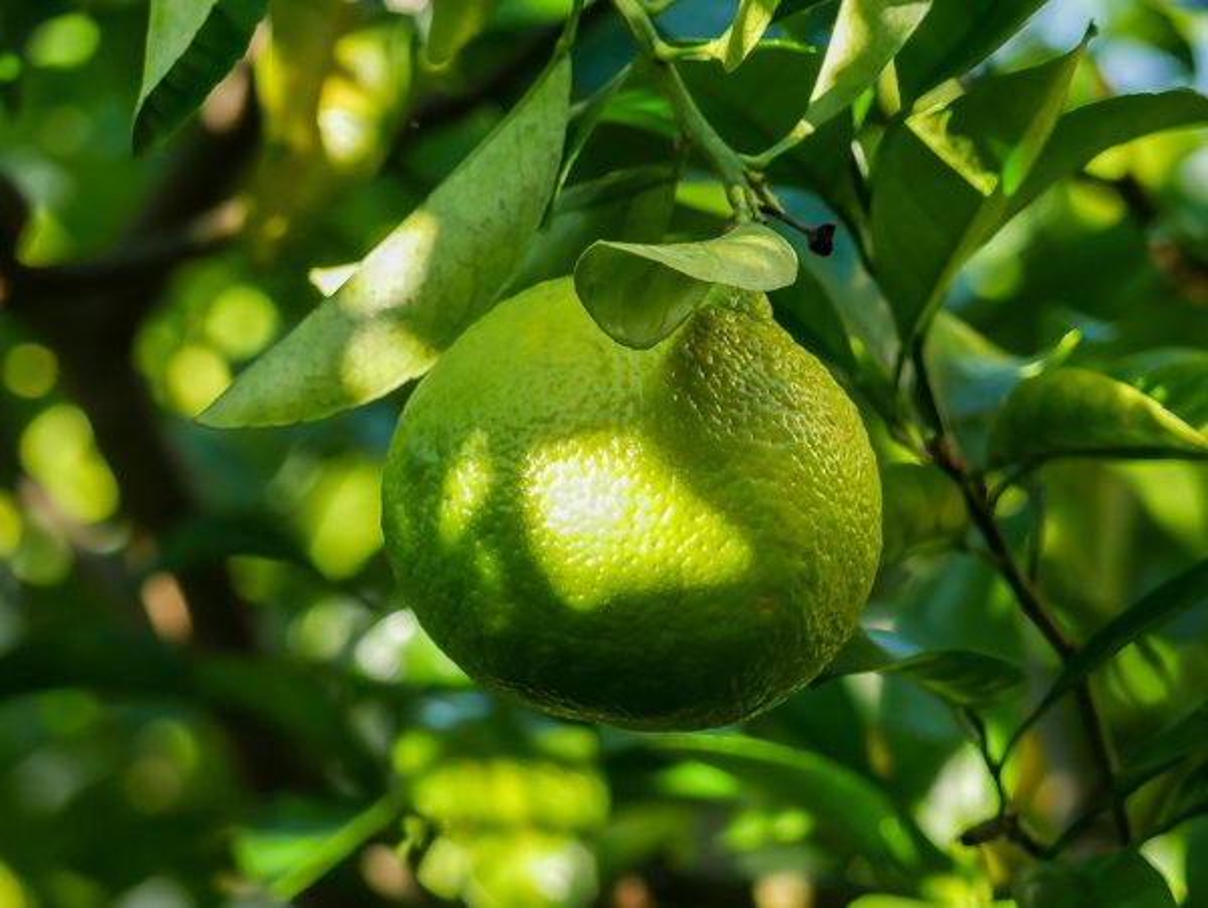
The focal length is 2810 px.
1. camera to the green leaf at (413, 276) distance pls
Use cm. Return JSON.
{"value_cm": 41.2}
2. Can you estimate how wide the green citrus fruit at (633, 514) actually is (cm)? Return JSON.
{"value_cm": 7.1}
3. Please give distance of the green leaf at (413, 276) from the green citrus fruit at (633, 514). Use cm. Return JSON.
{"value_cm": 5.0}
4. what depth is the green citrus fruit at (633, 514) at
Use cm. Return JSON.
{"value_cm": 39.5}
